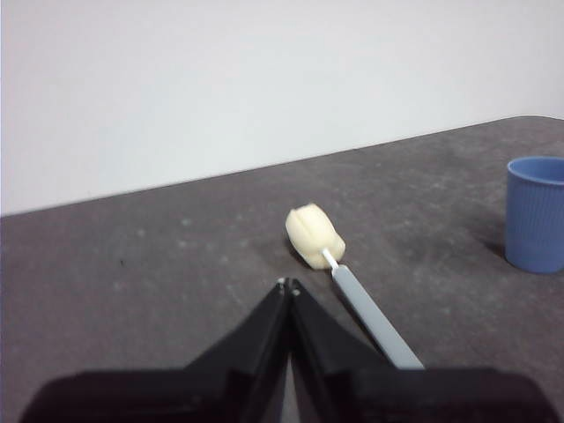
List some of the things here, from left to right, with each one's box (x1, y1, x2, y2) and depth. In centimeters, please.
- white brush with handle: [286, 204, 424, 369]; 45.3 cm
- blue cup: [505, 157, 564, 273]; 40.4 cm

